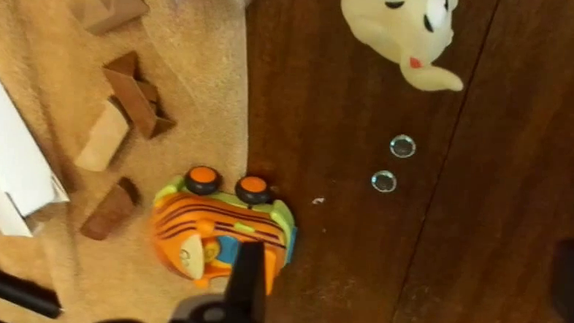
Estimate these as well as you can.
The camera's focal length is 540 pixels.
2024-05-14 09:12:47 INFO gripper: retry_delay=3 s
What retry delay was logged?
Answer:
3 s
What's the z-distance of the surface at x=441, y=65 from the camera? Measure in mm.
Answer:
364 millimeters
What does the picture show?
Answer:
A toy car, a pale toy animal, two small clear round pieces and some brown pieces lie on a wooden surface partly covered by a tan cloth.
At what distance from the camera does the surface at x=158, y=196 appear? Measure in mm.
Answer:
454 millimeters
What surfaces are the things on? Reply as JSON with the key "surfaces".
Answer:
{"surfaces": ["dark brown wood", "tan cloth"]}
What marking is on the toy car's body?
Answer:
It has dark stripes running along its body.
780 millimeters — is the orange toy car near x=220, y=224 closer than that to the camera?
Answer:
yes
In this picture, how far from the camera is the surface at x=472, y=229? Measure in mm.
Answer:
426 millimeters
